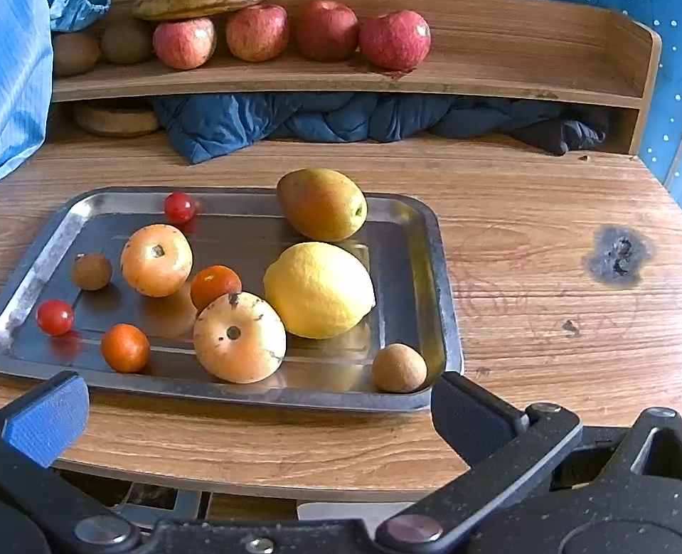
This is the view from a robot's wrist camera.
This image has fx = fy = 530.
I want to know how far the steel tray at pixel (439,269) is from the camera. No need to be exact.
Approximately 355 mm
Depth of the mango at pixel (321,203) from the viewer? No need to be exact.
Approximately 363 mm
How much more remote from the camera is the wooden shelf at pixel (502,72) than the yellow lemon at pixel (318,291)? No need to be exact.
Approximately 207 mm
How far is the surface at (344,456) from me, looking through this camera? No need to be exact.
Approximately 263 mm
Pick the farther one: the surface at (377,183) or the surface at (669,363).
The surface at (377,183)
